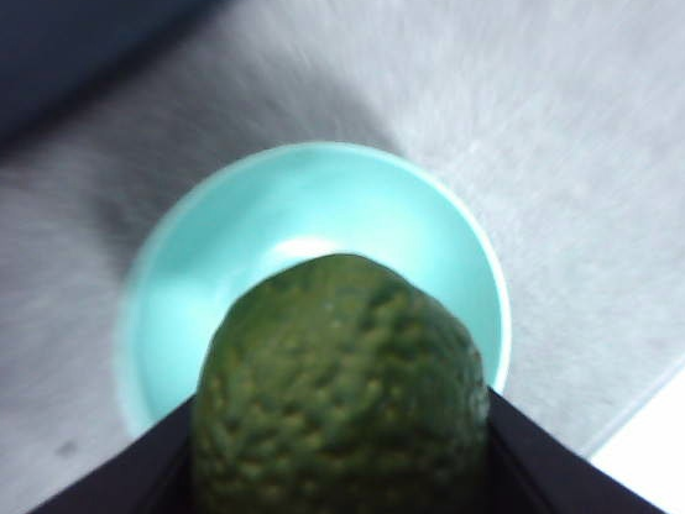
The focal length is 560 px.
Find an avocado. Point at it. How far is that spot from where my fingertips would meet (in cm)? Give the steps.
Where the fingertips would meet: at (348, 383), depth ~ 12.3 cm
Avocado: at (341, 403), depth ~ 7.6 cm
Forward = object depth - fingertip depth = 7.6 - 12.3 = -4.7 cm
Right of the fingertips ~ -0.1 cm
Down from the fingertips ~ -0.9 cm
Distance = sqrt(forward**2 + right**2 + down**2) = sqrt((-4.7)**2 + (-0.1)**2 + (-0.9)**2) = 4.8 cm
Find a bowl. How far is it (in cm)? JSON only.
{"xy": [287, 205], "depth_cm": 20.5}
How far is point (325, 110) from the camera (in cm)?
23.3
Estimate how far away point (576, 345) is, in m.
0.261
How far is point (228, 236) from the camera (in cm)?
20.3
